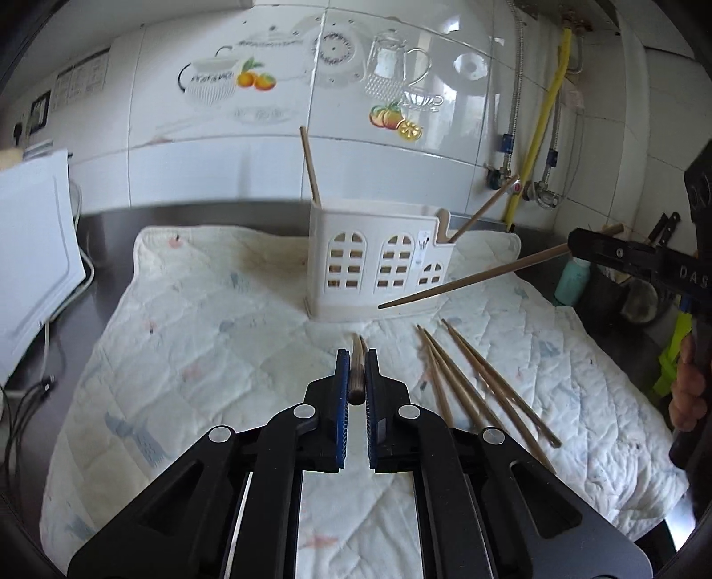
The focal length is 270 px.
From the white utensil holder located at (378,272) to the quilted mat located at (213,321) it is twenty-two centimetres.
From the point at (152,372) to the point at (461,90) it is sixty-four centimetres.
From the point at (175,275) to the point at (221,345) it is twenty centimetres.
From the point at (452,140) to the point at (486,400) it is forty-four centimetres.
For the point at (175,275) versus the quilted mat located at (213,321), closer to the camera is the quilted mat located at (213,321).
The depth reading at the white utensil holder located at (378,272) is thirty-three centimetres.
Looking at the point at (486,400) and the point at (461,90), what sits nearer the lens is the point at (486,400).
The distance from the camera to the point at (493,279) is fifty-three centimetres.
